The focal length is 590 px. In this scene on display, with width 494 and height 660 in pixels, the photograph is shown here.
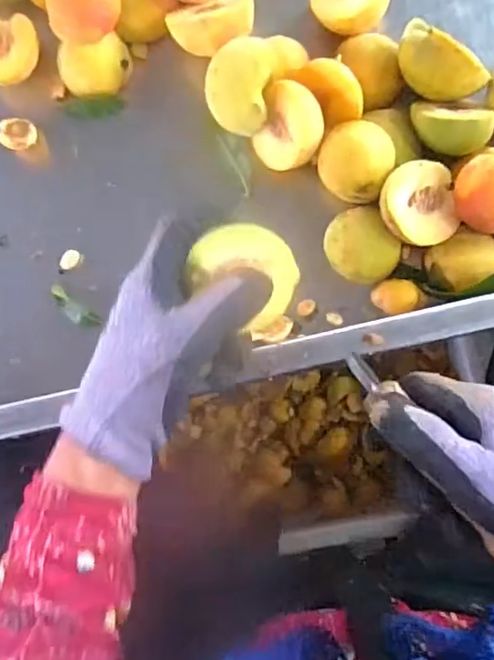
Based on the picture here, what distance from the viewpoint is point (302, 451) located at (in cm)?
61.4

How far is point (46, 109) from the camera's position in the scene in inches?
19.22

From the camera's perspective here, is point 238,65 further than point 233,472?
No

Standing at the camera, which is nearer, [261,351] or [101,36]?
[261,351]

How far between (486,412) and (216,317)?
14.8 cm

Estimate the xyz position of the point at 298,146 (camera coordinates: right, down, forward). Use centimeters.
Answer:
(3.8, -13.2, 42.2)

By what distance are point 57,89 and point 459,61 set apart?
12.23 inches

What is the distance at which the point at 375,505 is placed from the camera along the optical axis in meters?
0.58

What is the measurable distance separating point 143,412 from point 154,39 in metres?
0.33

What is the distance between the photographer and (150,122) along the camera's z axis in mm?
474

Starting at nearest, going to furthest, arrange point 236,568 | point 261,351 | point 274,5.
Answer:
point 261,351 → point 274,5 → point 236,568

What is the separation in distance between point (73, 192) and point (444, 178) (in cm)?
28.5

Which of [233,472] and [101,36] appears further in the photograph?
[233,472]

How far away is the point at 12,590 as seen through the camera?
0.29 meters

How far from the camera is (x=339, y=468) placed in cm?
60.0

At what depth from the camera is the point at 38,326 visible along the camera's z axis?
466mm

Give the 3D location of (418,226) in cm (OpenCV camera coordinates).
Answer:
(12.1, -7.3, 40.4)

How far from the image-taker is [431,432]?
11.64 inches

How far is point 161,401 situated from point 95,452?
1.54 inches

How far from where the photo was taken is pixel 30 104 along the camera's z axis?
1.611 ft

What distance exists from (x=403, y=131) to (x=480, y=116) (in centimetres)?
5.6

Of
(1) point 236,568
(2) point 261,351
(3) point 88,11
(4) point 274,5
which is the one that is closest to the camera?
(2) point 261,351

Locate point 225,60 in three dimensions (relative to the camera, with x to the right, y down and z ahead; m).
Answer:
(-0.014, -0.187, 0.409)
